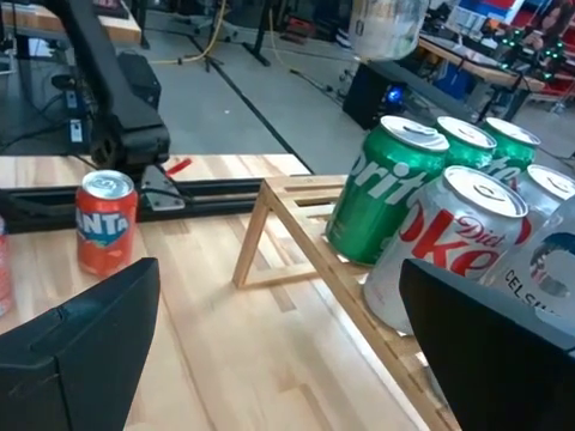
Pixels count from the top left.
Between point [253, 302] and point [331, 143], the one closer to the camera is point [253, 302].
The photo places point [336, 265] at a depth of 35 centimetres.
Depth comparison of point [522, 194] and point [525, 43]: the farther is point [525, 43].
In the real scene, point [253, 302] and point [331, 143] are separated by 264 centimetres, point to point.
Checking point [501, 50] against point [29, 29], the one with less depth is point [29, 29].
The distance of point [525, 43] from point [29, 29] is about 319 centimetres.
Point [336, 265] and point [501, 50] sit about 338 centimetres from each other.
